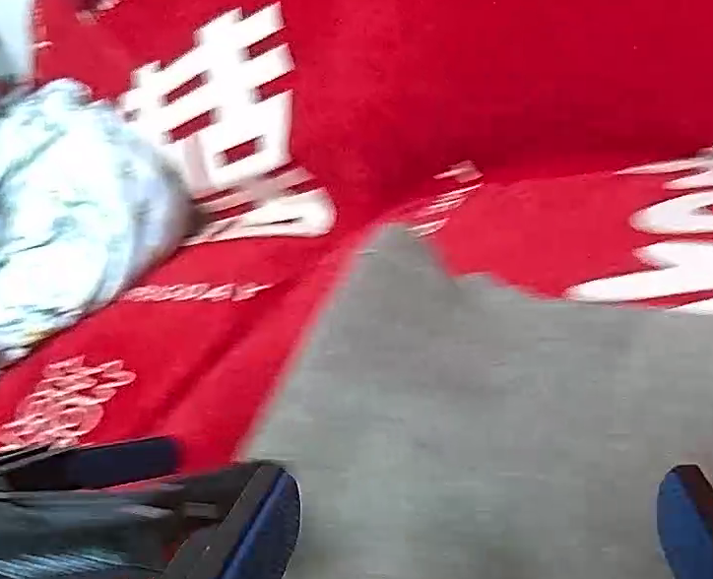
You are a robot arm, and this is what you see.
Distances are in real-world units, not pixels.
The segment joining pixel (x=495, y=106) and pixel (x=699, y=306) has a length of 11 inches.
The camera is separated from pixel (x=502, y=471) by 7 inches.
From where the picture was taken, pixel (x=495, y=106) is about 19 inches away.
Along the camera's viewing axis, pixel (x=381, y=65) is 21 inches out.
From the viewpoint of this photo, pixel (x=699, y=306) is 11 inches away.
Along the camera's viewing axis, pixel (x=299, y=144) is 26 inches out.
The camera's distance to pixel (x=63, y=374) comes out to 24 inches.
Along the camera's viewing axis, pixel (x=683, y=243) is 13 inches out.
